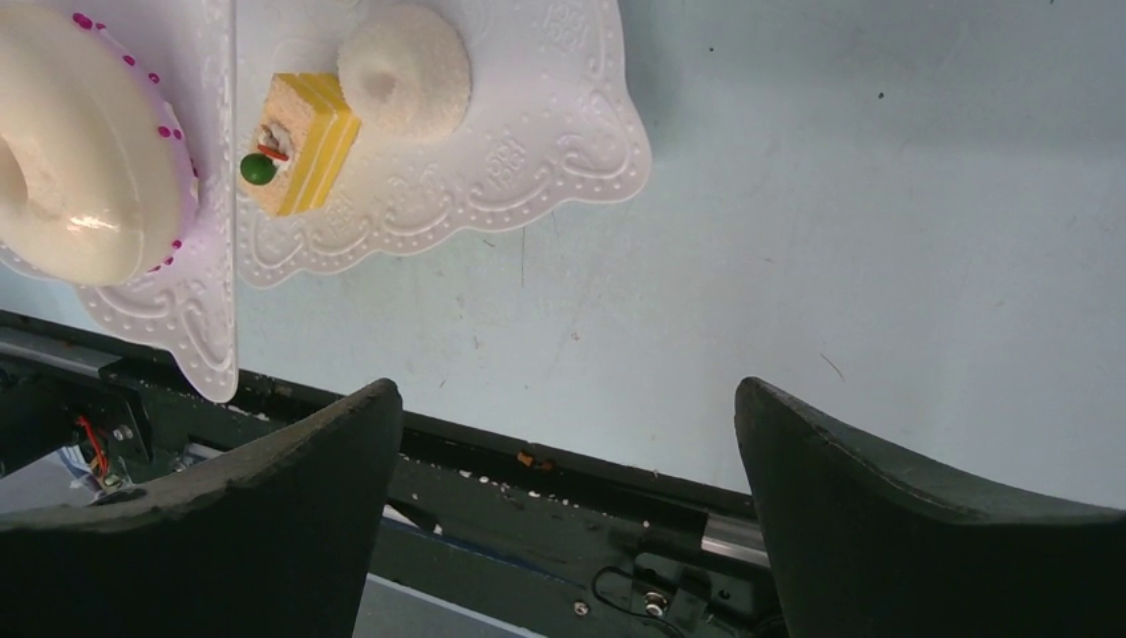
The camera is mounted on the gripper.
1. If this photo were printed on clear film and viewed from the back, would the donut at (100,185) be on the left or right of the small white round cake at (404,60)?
right
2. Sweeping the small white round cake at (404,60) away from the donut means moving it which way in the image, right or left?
right
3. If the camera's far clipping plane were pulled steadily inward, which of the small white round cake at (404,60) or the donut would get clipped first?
the small white round cake
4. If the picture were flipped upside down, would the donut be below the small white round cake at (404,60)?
no
